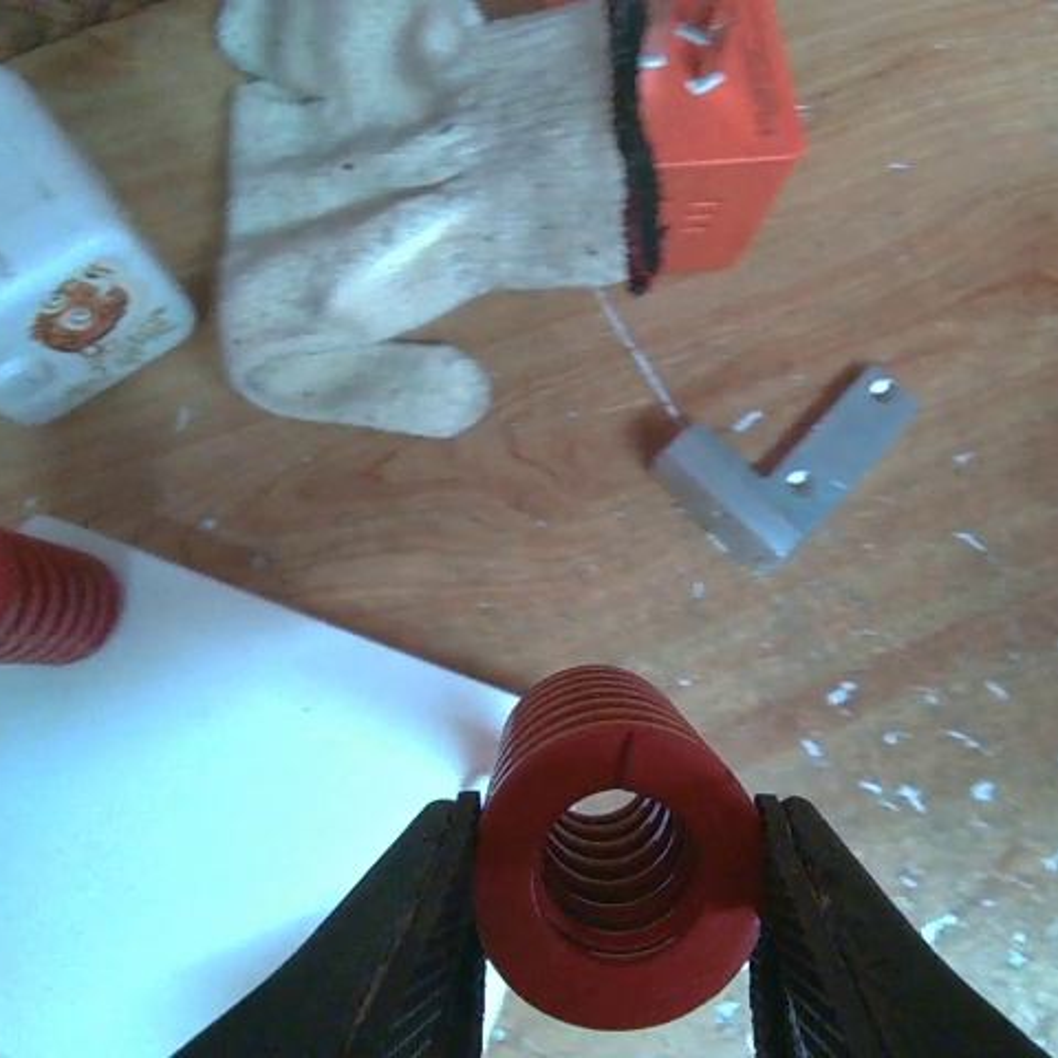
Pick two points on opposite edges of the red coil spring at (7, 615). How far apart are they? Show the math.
True size ≈ 2.8 cm
Opposite edges: (7, 530), (7, 662)
Size in the image = 662 − 530 = 132 px
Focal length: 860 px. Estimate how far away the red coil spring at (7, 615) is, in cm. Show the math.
Depth = focal length × true size / size in the image = 860 × 2.8 / 132 = 18.2 cm
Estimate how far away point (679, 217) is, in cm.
23.3
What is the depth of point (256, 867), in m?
0.212
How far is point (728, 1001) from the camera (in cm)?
22.9
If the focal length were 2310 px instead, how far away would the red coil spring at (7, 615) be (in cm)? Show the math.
Depth = focal length × true size / size in the image = 2310 × 2.8 / 132 = 49.0 cm
